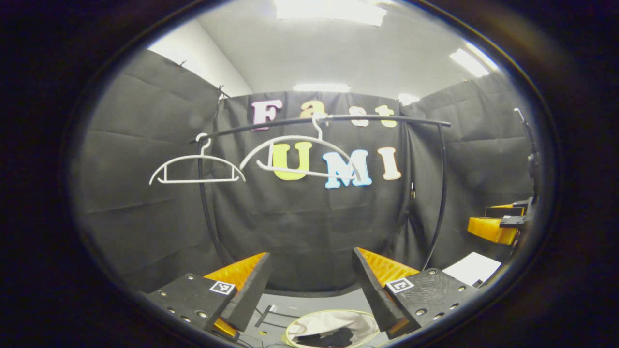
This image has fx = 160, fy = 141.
What depth would a depth sensor at the camera report for pixel (193, 145) in m? Format: JSON Answer: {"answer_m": 0.920}
Can you tell me whether pixel (181, 143) or pixel (392, 146) is closer to the camera? Format: JSON Answer: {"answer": "pixel (181, 143)"}
Straight-line distance, pixel (354, 188) to pixel (193, 145) in m? Format: JSON Answer: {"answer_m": 1.332}
